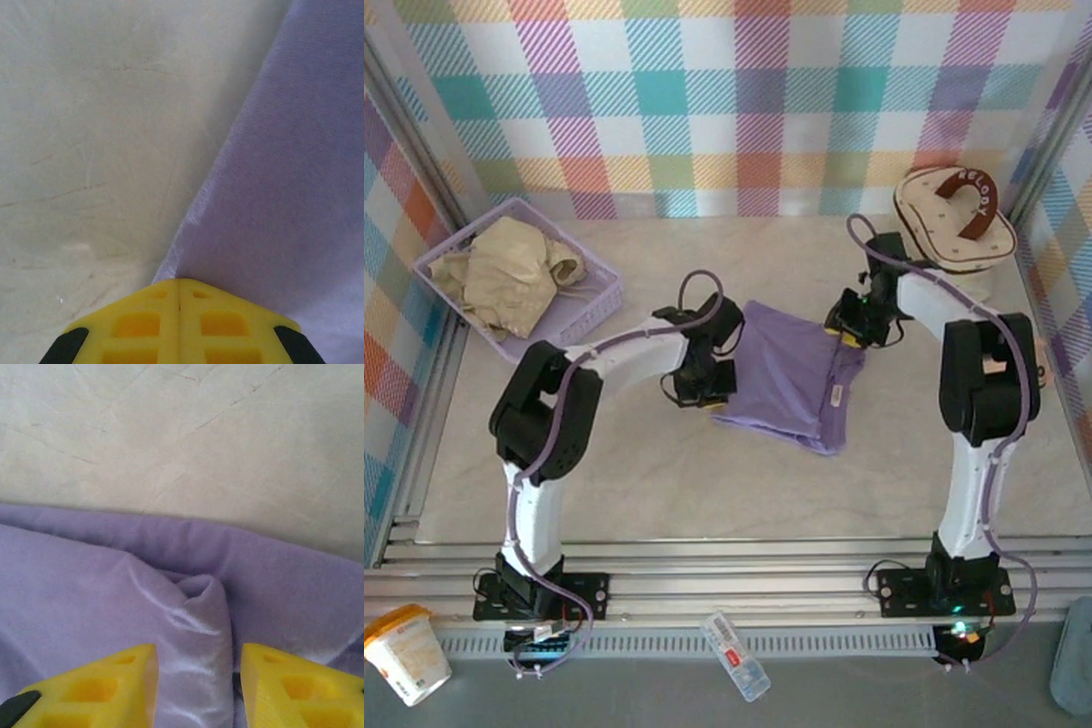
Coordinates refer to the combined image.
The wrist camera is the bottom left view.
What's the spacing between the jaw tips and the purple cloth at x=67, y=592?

Roughly 3.1 inches.

